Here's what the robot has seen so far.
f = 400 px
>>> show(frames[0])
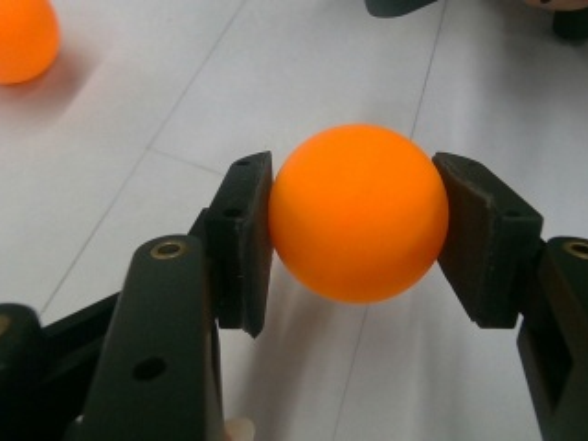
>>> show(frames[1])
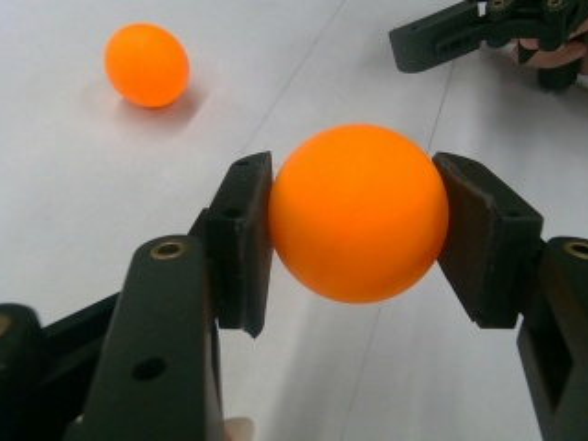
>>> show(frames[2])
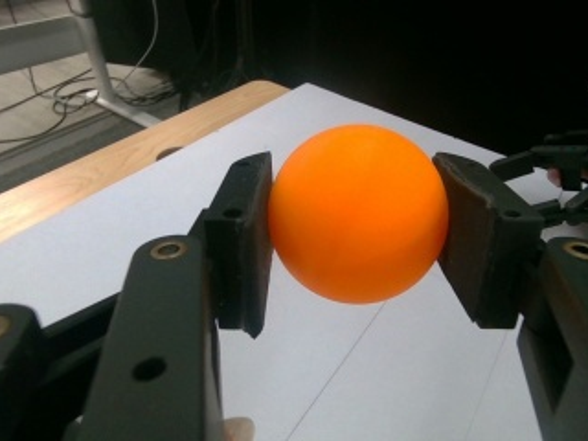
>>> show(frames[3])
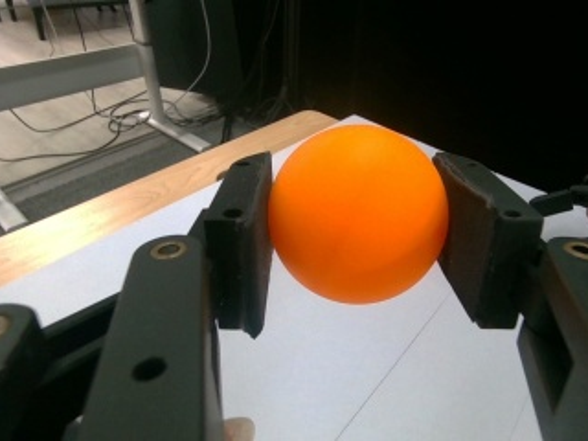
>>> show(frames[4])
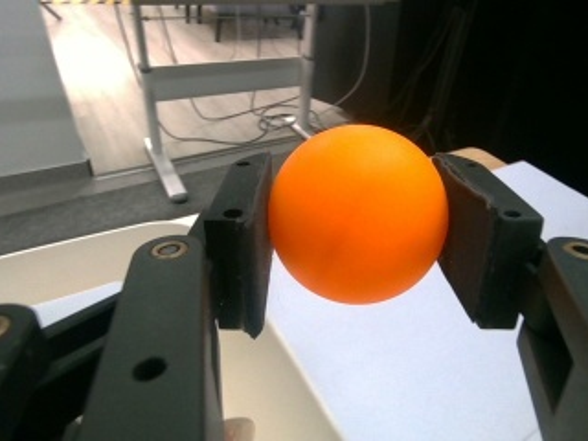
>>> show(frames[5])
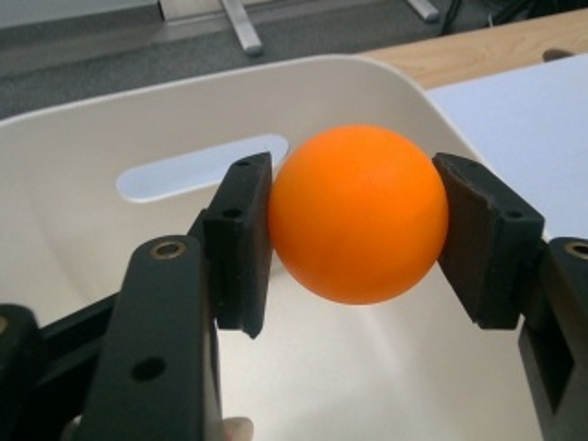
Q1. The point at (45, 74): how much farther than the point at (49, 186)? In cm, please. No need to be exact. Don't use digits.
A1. One hundred twenty-four centimetres

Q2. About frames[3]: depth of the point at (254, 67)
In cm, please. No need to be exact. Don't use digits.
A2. One hundred eighty-one centimetres

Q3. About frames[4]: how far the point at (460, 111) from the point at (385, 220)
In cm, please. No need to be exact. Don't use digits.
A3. One hundred seventy-six centimetres

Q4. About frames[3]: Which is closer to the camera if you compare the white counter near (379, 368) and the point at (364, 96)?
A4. The white counter near (379, 368)

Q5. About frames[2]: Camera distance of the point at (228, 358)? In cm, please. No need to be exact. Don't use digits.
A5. Twenty-eight centimetres

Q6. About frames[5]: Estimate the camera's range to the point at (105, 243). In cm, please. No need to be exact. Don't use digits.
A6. Twenty-one centimetres

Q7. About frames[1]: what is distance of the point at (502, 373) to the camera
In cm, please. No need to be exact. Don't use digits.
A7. Sixteen centimetres

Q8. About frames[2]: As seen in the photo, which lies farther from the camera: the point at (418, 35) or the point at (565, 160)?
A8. The point at (418, 35)

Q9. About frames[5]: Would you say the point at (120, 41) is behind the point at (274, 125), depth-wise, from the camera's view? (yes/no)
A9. Yes

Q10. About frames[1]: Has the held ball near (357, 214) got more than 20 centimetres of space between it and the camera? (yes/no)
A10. No

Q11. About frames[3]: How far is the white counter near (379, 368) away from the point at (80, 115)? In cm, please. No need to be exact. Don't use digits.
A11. Two hundred thirty-two centimetres

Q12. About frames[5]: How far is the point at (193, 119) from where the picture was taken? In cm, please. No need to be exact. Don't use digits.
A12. Eighteen centimetres

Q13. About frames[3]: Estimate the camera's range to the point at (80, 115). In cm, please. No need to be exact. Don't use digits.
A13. Two hundred eighteen centimetres

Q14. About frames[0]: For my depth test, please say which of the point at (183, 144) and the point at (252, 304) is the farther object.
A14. The point at (183, 144)

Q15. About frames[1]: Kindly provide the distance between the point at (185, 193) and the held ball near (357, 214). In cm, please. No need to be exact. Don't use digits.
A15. Fourteen centimetres

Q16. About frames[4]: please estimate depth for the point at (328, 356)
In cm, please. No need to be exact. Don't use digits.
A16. Thirty-four centimetres

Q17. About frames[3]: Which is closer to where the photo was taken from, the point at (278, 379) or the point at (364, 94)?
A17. The point at (278, 379)

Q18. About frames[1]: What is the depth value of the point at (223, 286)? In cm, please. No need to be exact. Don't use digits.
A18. Eight centimetres

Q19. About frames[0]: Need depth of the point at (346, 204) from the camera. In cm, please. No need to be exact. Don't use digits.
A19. Seven centimetres

